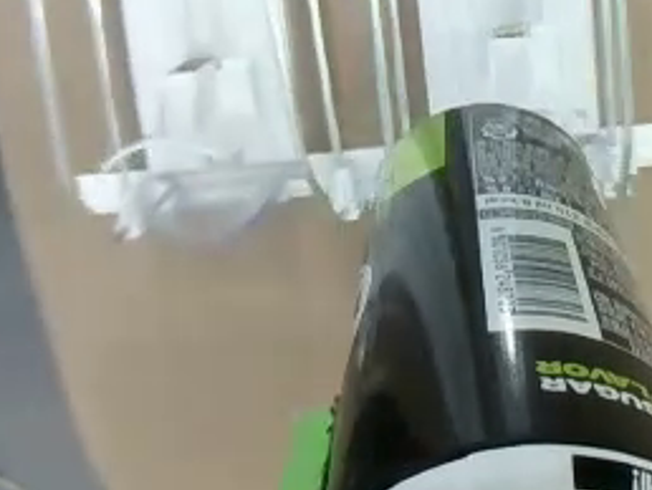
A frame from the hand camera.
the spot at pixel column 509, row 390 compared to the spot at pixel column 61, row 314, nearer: The spot at pixel column 509, row 390
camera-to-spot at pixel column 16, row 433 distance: 157.1 cm
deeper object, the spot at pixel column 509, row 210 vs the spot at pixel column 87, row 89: The spot at pixel column 87, row 89
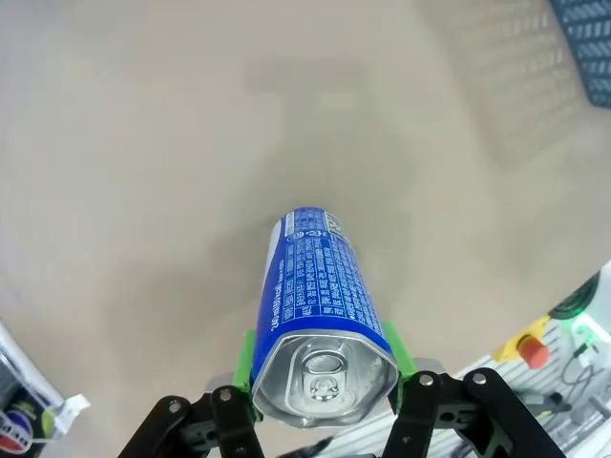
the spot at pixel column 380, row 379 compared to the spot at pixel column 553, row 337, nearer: The spot at pixel column 380, row 379
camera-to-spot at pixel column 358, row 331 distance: 10.9 cm
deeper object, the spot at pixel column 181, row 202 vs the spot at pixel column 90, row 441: The spot at pixel column 90, row 441
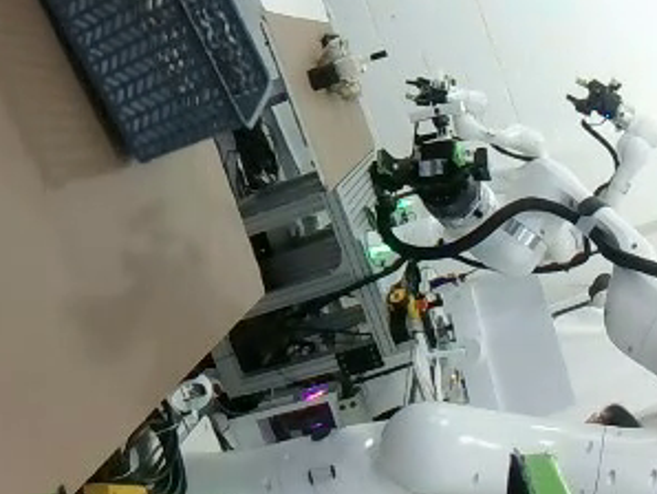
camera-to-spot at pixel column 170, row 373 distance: 80.4 cm
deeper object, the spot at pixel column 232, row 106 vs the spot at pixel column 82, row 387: The spot at pixel column 232, row 106
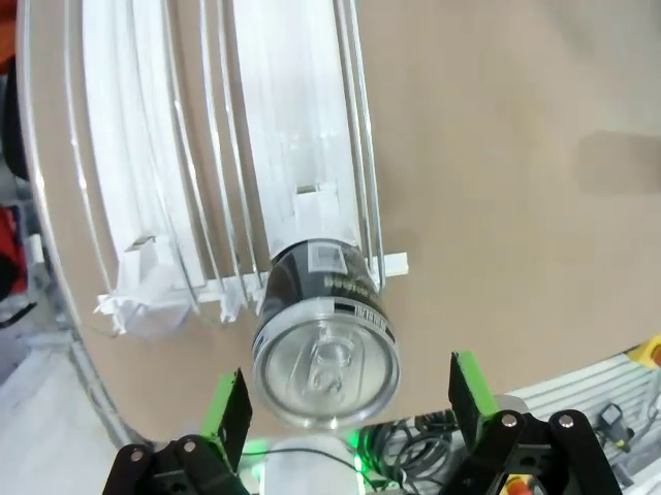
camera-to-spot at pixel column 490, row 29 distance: 21.9 cm
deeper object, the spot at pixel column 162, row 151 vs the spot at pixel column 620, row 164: The spot at pixel column 620, row 164
